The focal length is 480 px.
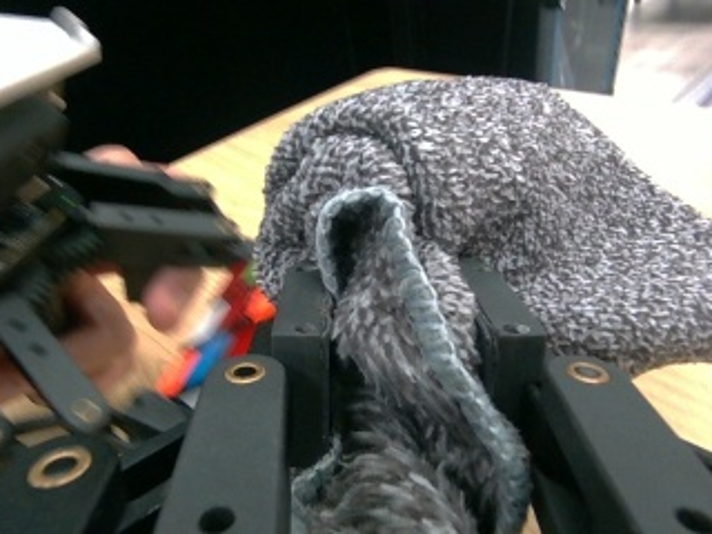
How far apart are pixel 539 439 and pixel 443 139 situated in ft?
0.179

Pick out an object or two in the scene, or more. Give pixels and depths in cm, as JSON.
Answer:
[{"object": "grey sock", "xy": [548, 212], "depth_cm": 10.1}]

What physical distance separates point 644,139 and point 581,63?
1.631 metres

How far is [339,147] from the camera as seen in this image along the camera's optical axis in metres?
0.089

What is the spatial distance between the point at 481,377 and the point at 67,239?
0.140 meters

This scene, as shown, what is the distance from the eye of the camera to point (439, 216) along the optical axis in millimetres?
87

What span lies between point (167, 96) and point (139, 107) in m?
0.070

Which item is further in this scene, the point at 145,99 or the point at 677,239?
the point at 145,99

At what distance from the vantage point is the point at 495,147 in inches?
3.79

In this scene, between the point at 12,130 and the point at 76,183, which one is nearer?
the point at 12,130

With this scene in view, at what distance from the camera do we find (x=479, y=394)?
0.071 metres

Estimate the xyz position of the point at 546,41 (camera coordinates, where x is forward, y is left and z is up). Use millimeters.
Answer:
(1423, -559, 664)

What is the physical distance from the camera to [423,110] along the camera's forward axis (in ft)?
0.309

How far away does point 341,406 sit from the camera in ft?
0.262

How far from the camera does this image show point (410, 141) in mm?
89

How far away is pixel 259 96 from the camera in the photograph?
1.193 m

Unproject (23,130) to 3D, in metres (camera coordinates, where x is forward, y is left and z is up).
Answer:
(0.124, 0.087, 0.036)

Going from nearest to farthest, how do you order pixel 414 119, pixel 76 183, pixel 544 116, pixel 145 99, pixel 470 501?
pixel 470 501 < pixel 414 119 < pixel 544 116 < pixel 76 183 < pixel 145 99
